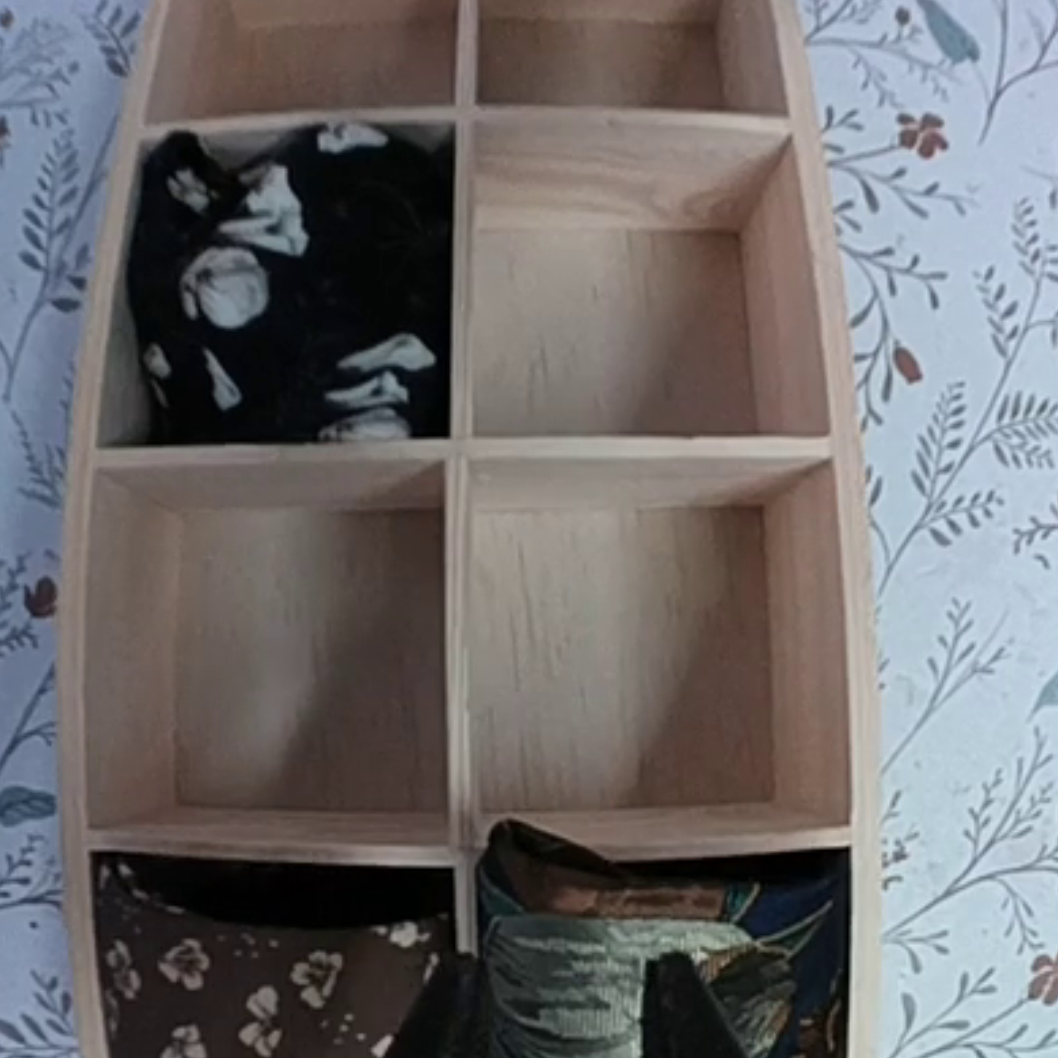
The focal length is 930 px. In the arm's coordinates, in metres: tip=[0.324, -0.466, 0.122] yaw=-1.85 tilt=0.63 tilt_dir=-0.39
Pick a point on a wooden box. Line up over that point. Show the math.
Wooden box: pixel (581, 617)
Spot straight below the gripper: (547, 905)
Gap right in the image ≈ 0.012 m
Gap up in the image ≈ 0.051 m
Image right, in the arm's axes = (cos(yaw), sin(yaw)) = (cos(-1.85), sin(-1.85)) = (-0.276, -0.961)
Image up, in the arm's axes = (-sin(yaw), cos(yaw)) = (0.961, -0.276)
Move = gap right · image right + gap up · image up = 0.012 · (-0.276, -0.961) + 0.051 · (0.961, -0.276) = (0.046, -0.026) m
New position = tip + move = (0.324, -0.466) + (0.046, -0.026) = (0.370, -0.492) m
Length of the move = √(0.046² + (-0.026)²) = 0.053 m
Lined up before moving (within 0.02 m)? 0.053 ≥ 0.02, so no
